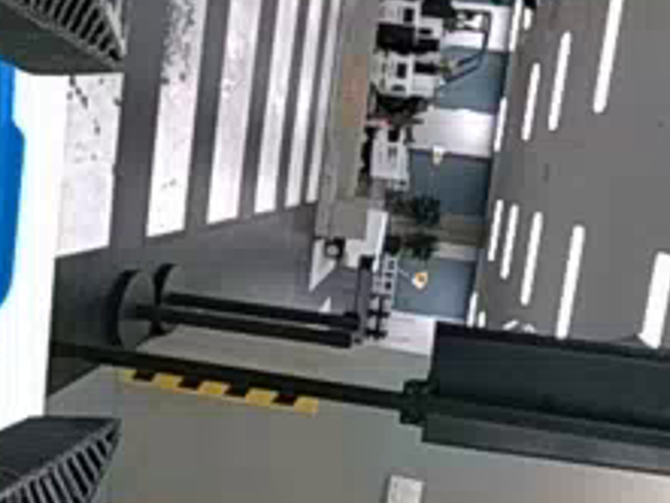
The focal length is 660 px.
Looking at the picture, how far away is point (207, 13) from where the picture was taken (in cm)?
293.7

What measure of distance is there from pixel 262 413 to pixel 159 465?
46.9 cm

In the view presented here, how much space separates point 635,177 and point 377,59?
489.2 centimetres

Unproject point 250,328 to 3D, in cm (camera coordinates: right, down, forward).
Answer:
(-32.4, 29.8, 254.3)

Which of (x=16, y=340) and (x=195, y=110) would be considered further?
(x=195, y=110)

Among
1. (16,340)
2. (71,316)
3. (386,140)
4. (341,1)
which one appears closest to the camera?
(16,340)

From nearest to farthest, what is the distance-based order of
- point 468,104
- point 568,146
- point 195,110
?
point 195,110 → point 568,146 → point 468,104

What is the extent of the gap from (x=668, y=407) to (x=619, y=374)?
0.461 feet

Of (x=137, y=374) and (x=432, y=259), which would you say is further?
(x=432, y=259)

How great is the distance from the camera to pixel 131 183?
2481 mm

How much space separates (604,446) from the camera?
1720 mm

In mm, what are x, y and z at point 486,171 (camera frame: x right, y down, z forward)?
(2908, -1541, 12490)

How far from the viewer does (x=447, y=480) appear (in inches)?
96.12

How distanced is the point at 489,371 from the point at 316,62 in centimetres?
438.7

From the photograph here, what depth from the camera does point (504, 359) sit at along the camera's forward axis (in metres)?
1.72

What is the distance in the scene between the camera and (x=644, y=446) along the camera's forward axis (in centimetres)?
167.6

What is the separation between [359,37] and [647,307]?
4304mm

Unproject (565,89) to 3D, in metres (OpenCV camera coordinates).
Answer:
(2.849, -2.008, 7.995)

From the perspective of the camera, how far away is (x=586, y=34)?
23.773ft

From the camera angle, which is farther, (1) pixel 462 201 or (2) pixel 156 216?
(1) pixel 462 201

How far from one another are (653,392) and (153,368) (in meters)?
1.31

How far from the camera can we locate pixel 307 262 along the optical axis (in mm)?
6646

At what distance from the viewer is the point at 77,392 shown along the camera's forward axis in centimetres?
225.9
